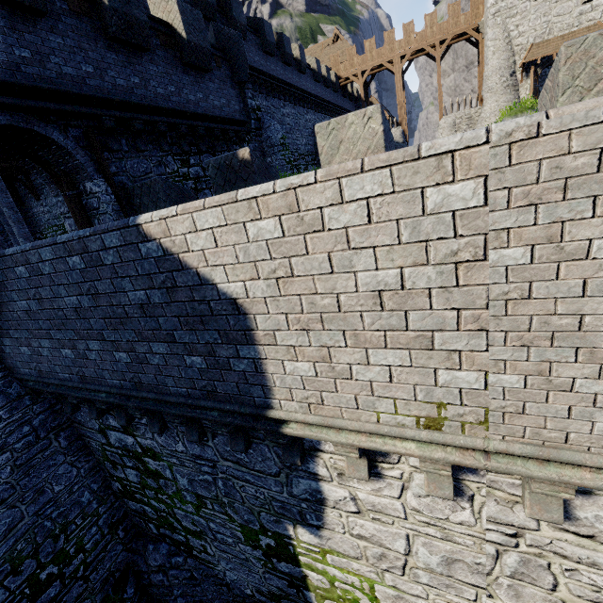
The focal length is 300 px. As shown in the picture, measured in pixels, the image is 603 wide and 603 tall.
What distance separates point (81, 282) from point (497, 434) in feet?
17.1

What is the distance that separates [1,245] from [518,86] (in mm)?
39360

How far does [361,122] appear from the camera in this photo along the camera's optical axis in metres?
5.81

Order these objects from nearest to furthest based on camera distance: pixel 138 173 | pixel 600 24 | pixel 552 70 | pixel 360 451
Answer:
1. pixel 360 451
2. pixel 552 70
3. pixel 138 173
4. pixel 600 24

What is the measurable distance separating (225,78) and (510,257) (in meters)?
15.4

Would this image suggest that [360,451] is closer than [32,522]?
Yes

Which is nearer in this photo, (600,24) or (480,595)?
(480,595)

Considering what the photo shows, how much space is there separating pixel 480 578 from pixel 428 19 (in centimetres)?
4213

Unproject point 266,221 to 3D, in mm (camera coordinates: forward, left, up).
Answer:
(2680, 314, 708)

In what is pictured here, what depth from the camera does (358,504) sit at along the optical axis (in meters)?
4.57

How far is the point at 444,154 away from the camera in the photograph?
6.45 ft

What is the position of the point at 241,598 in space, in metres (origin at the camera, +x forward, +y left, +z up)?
(8.03, 1.59, -7.92)

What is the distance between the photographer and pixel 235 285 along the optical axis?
123 inches

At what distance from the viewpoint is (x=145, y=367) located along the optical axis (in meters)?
4.45

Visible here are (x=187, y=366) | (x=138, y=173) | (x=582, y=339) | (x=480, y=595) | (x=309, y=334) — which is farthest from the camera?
(x=138, y=173)

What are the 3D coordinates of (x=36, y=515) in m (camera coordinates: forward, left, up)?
(7.10, 6.24, -5.05)

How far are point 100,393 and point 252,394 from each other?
3768mm

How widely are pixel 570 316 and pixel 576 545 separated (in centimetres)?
317

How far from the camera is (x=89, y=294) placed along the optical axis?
4.24 metres

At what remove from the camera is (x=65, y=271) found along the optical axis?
425 cm

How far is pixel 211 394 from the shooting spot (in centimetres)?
406

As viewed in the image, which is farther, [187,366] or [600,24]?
[600,24]

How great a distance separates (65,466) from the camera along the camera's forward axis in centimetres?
766
